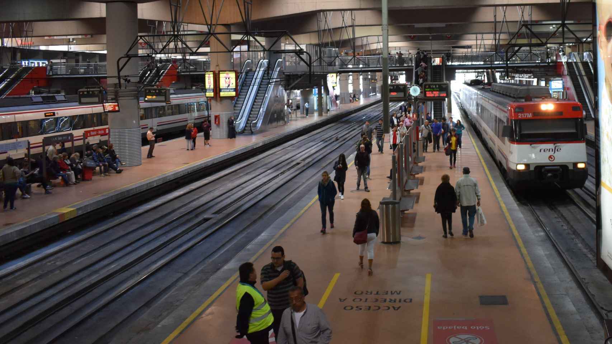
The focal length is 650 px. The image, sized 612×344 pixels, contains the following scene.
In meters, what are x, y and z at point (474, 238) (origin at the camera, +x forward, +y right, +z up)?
(14.48, 3.78, -1.50)

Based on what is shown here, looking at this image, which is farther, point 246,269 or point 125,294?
point 125,294

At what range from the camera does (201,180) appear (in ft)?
89.4

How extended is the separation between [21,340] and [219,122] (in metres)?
31.5

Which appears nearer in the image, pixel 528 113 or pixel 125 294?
pixel 125 294

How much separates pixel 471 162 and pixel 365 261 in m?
16.0

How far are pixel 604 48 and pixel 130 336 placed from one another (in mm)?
7903

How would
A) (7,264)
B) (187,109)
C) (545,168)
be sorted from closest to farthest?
1. (7,264)
2. (545,168)
3. (187,109)

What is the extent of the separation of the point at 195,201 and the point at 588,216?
12503mm

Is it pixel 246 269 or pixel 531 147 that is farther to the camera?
pixel 531 147

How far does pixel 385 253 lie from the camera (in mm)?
13539

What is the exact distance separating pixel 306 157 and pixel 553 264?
2150 cm

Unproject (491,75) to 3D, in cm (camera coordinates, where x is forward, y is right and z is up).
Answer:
(7244, 2078, 1084)

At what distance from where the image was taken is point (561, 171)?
18.2 meters

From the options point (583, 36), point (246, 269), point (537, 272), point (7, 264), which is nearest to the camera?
point (246, 269)

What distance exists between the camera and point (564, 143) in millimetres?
18156

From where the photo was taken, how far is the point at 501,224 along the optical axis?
15805mm

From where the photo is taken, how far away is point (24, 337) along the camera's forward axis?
10.7 metres

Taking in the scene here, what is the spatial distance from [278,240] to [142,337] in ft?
18.3

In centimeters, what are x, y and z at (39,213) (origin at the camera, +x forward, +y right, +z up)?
(1873, -772, -121)

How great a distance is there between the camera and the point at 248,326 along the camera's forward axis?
6.90 m

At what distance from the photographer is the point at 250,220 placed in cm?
1920

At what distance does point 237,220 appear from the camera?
1923 centimetres
